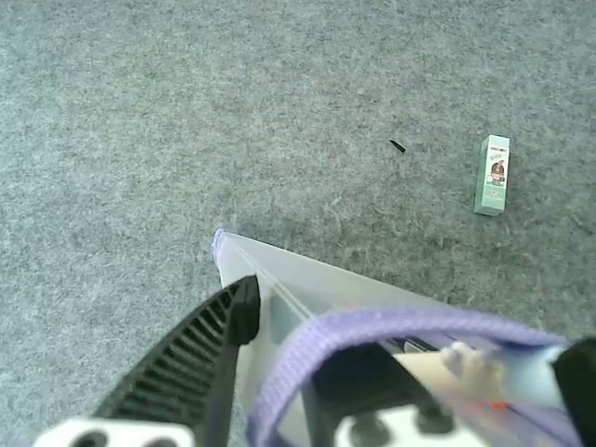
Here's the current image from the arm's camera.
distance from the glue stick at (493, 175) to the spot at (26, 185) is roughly 0.30 m
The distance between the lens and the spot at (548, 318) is 0.28 m.
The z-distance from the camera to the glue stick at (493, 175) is 0.28 m.
